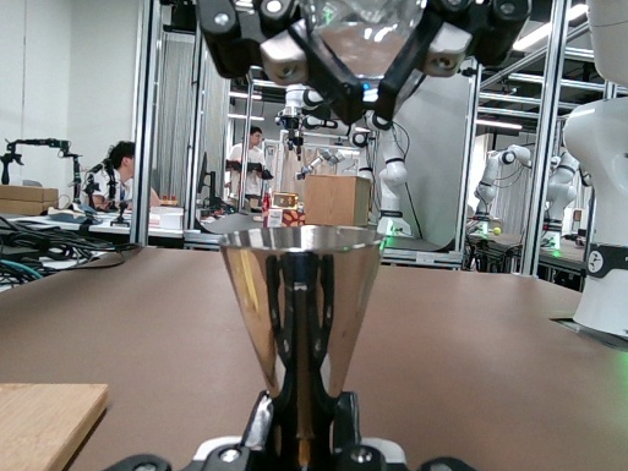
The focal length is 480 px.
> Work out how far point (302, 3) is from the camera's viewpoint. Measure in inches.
8.8 inches
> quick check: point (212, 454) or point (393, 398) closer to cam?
Point (212, 454)
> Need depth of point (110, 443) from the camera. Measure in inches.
13.4 inches
